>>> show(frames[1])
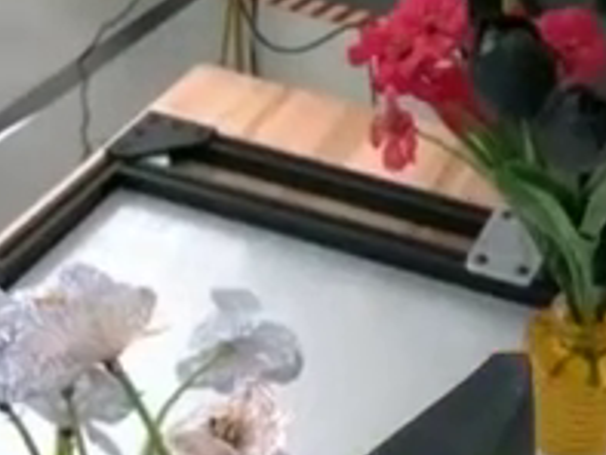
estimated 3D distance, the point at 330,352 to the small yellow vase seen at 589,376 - 192 mm
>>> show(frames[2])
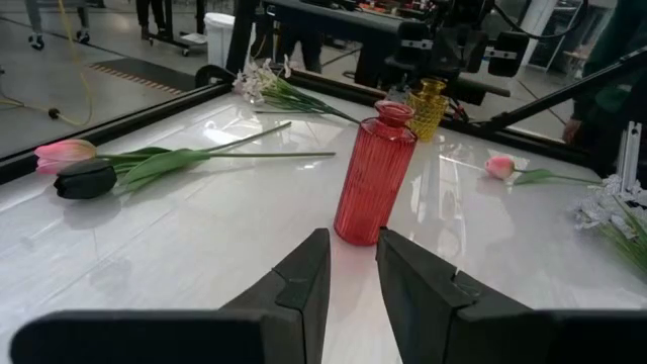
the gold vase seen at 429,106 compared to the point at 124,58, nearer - The gold vase seen at 429,106
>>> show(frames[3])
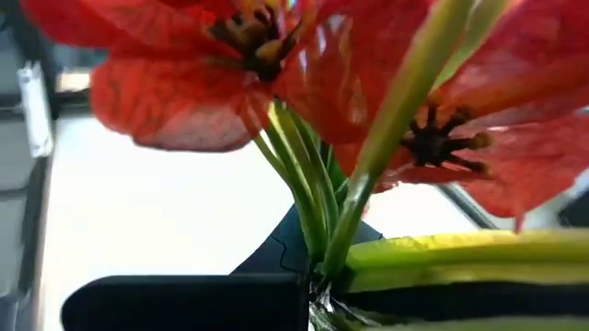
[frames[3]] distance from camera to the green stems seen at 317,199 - 91 mm
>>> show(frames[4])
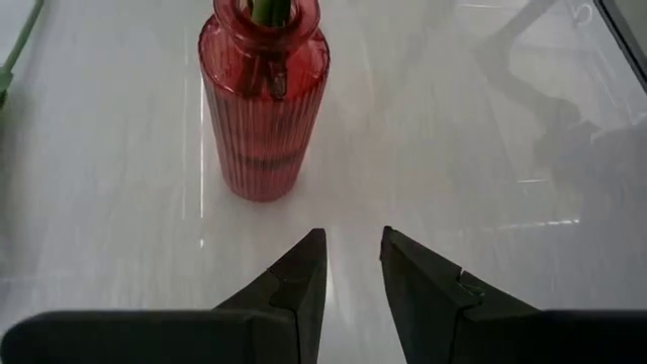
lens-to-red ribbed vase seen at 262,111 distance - 127 mm
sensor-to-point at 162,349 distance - 36 mm
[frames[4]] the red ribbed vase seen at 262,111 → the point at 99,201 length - 142 mm
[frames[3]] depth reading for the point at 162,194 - 519 mm
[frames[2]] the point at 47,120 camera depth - 2106 mm
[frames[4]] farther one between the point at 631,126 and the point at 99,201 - The point at 631,126
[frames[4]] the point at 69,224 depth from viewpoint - 192 mm
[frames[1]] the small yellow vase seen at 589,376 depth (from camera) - 548 mm
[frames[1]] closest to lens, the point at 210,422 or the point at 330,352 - The point at 210,422
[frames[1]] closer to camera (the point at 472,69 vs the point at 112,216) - The point at 472,69
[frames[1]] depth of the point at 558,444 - 587 mm
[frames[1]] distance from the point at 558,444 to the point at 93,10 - 2453 mm
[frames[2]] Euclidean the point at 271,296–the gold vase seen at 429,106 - 562 mm
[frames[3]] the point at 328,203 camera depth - 92 mm
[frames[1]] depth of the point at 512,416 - 87 mm
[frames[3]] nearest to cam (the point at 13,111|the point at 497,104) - The point at 497,104
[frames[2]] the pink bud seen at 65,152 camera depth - 297 mm
